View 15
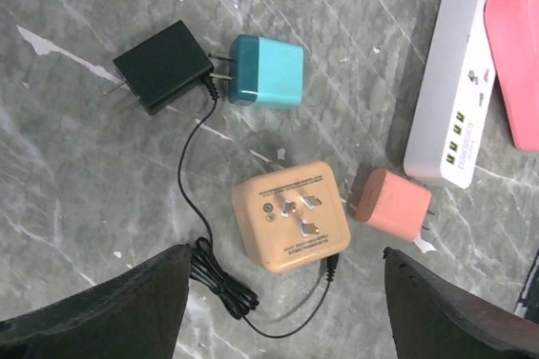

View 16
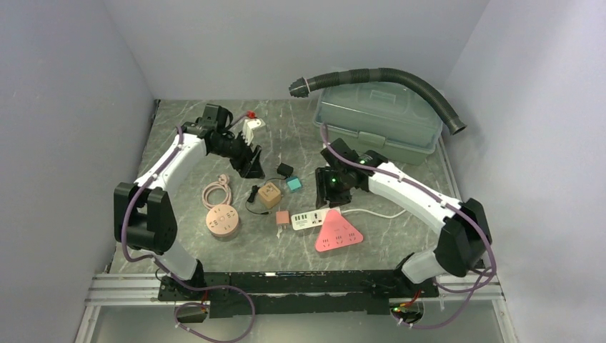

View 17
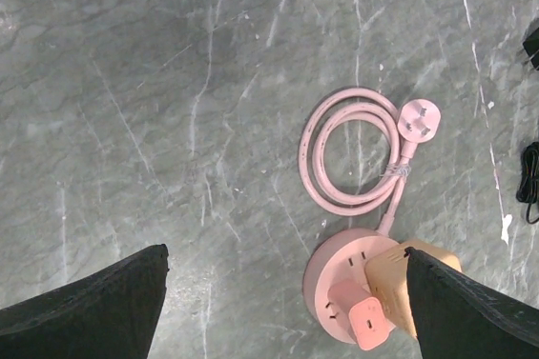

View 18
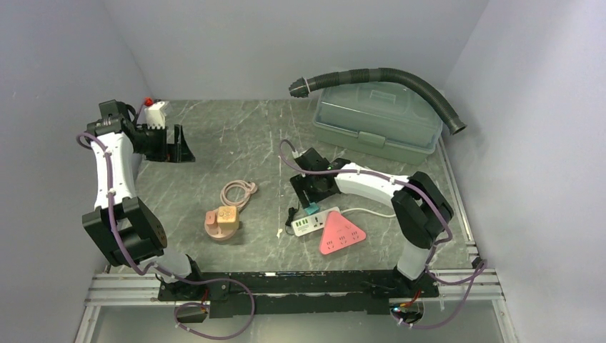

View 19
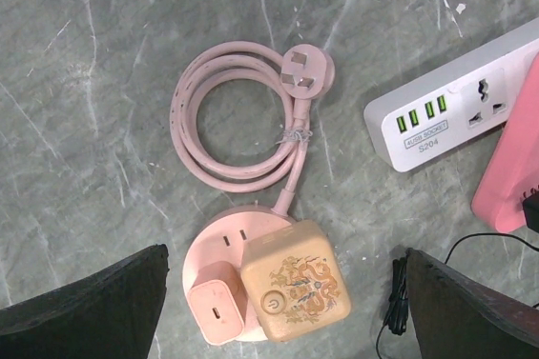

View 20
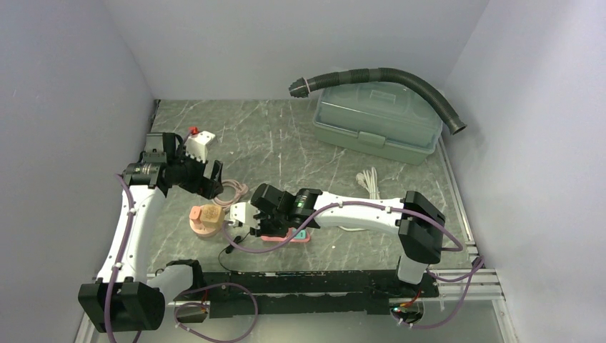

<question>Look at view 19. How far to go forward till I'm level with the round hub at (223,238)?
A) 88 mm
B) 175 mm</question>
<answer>A) 88 mm</answer>
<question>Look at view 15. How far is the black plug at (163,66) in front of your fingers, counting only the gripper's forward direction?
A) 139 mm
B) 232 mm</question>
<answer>A) 139 mm</answer>
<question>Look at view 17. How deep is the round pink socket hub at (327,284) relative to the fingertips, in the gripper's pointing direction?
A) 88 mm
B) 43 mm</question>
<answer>A) 88 mm</answer>
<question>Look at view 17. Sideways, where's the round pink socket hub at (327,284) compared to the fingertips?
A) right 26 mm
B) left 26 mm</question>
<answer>A) right 26 mm</answer>
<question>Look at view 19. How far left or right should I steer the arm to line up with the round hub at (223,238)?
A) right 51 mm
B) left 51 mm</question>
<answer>B) left 51 mm</answer>
